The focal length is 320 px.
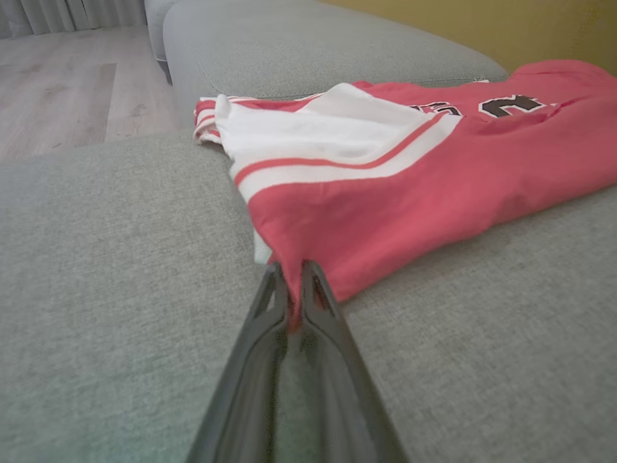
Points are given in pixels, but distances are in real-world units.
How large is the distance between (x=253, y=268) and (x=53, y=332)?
0.221 ft

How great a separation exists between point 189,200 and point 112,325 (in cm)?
6.9

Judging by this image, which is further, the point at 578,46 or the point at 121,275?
the point at 578,46

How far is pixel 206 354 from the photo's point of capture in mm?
90

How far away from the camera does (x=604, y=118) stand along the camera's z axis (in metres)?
0.217

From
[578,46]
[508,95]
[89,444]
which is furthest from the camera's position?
[578,46]

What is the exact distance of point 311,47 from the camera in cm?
50.2

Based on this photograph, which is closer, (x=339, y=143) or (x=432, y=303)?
(x=432, y=303)

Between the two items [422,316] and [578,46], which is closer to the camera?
[422,316]

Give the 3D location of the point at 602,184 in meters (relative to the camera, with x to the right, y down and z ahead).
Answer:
(0.150, -0.024, 0.163)

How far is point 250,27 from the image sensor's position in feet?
1.965

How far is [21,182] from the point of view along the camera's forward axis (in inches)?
6.66

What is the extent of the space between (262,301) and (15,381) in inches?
2.97

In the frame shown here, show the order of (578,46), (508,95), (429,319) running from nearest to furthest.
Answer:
1. (429,319)
2. (508,95)
3. (578,46)

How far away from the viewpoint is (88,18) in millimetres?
2511

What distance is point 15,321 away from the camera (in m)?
0.095

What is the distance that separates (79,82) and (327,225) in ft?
6.215

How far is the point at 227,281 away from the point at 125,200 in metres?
0.080

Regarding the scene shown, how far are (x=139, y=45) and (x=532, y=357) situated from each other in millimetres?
2618

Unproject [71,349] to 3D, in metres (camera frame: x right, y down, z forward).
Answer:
(-0.072, 0.036, 0.089)

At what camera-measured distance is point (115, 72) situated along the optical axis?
1576 millimetres

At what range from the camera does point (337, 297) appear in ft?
0.346

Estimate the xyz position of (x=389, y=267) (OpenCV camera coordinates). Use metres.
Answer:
(0.029, 0.013, 0.113)
